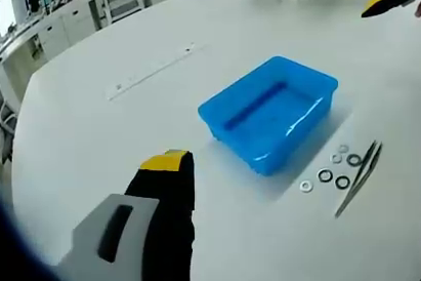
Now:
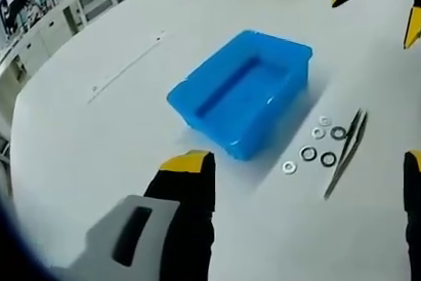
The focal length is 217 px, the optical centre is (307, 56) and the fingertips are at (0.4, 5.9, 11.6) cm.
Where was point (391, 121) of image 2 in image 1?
[405, 152]
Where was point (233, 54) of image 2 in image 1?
[262, 77]
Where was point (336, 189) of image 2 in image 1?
[347, 209]
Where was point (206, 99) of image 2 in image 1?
[234, 115]
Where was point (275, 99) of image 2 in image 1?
[299, 123]
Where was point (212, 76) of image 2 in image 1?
[242, 95]
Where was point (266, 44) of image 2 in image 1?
[295, 71]
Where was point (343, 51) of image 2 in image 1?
[366, 84]
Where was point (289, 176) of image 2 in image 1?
[305, 194]
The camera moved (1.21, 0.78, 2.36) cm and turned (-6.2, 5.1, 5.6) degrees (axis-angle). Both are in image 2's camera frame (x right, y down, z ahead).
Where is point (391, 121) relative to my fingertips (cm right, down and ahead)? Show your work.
In image 1: (405, 152)
Lens distortion: too large to triangulate
Estimated depth ~ 25.1 cm
Right of the camera ~ 10.7 cm
Down from the camera ~ 8.2 cm
From the fingertips = (right, down, depth) - fingertips = (10.7, 8.2, 25.1) - (0.4, 5.9, 11.6) = (10.3, 2.3, 13.5) cm
Between the fingers? no
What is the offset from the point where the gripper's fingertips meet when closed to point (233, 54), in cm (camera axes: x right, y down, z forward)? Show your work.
In image 1: (262, 77)
Lens distortion: too large to triangulate
Estimated depth ~ 31.0 cm
Right of the camera ~ -11.1 cm
Down from the camera ~ -0.3 cm
From the fingertips = (right, down, depth) - fingertips = (-11.1, -0.3, 31.0) - (0.4, 5.9, 11.6) = (-11.5, -6.2, 19.4) cm
Between the fingers? no
